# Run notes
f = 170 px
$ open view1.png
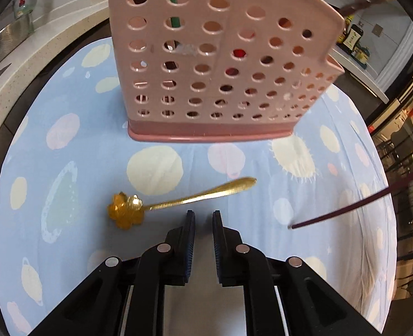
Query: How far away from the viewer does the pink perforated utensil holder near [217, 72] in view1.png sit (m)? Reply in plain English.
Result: Maybe 0.093 m.
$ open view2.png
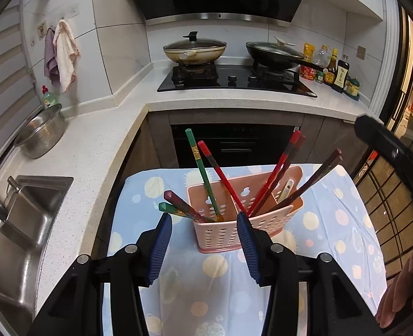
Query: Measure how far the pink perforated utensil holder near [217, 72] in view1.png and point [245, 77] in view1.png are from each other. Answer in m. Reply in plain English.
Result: My estimate is 0.019 m.
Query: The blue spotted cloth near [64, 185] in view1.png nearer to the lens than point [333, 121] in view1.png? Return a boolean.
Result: true
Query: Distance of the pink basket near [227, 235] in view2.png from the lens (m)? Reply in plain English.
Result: 0.236 m from the camera.
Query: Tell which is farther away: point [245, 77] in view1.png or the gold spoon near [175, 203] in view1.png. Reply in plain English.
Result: The gold spoon near [175, 203] in view1.png.
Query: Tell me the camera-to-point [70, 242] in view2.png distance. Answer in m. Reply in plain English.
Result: Approximately 0.238 m.
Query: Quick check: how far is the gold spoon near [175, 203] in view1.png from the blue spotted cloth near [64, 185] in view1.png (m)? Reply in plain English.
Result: Looks like 0.102 m.
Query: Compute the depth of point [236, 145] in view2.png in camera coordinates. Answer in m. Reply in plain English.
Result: 0.790 m, roughly.
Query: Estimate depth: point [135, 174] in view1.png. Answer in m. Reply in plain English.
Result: It's 0.129 m away.
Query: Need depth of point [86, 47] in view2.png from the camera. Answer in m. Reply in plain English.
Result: 0.405 m from the camera.
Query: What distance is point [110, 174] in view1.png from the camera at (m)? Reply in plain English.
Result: It's 0.124 m away.
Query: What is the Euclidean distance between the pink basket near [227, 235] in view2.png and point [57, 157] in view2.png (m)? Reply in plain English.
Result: Roughly 0.580 m.
